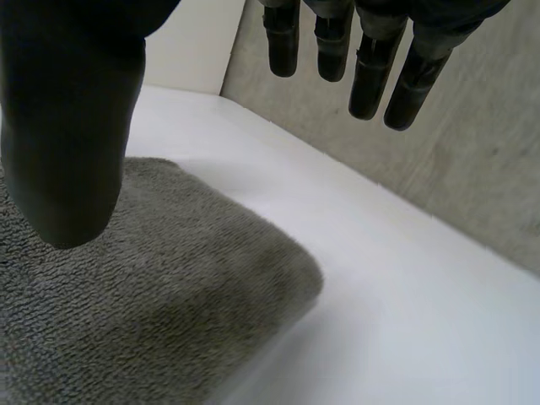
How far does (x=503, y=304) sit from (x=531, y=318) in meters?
0.037

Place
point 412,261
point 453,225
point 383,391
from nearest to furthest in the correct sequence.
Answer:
point 383,391, point 412,261, point 453,225

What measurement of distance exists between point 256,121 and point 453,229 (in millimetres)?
489

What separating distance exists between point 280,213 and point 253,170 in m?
0.121

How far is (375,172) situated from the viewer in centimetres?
70.0

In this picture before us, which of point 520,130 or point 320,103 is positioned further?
point 320,103

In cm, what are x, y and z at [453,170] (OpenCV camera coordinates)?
(34.1, -5.4, 60.4)

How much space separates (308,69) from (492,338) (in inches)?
24.59

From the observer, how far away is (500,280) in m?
0.497

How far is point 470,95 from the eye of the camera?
1.873 ft

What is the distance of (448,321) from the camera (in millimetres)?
376

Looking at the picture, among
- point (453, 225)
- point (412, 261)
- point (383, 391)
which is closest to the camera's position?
point (383, 391)

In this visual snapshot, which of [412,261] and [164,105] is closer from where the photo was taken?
[412,261]

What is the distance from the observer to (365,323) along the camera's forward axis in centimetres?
33.0

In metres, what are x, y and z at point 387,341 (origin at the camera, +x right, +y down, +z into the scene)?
(0.117, 0.137, 0.320)

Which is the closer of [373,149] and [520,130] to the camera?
[520,130]

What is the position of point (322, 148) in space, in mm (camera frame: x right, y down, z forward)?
(129, -118, 770)

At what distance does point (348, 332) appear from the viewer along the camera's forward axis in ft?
1.026

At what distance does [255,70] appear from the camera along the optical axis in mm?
867

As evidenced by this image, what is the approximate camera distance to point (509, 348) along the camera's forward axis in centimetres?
37.3

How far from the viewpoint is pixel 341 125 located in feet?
2.410

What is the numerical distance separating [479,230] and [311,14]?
57.0 centimetres

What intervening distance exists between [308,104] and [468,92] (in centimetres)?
33.0
